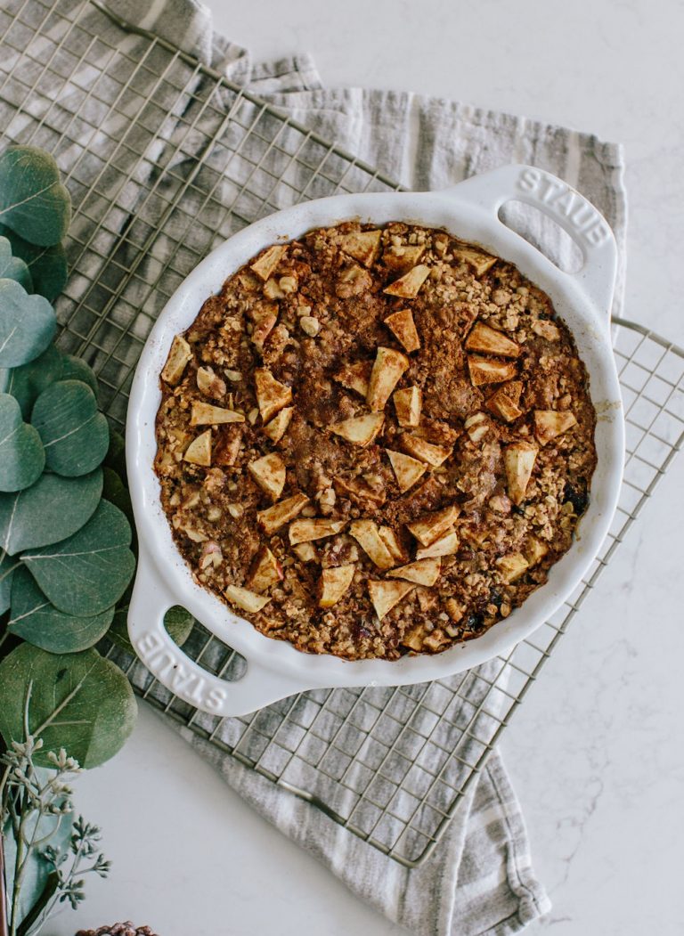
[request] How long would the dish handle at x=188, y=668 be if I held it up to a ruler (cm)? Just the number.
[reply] 8.5
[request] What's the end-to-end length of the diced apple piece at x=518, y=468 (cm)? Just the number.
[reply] 3.2
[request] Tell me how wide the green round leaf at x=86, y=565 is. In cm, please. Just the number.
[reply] 5.8
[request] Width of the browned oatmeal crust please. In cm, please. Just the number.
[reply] 22.7
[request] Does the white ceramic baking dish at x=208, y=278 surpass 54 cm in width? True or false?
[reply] False
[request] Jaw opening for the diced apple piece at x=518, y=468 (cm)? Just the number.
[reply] 1.4
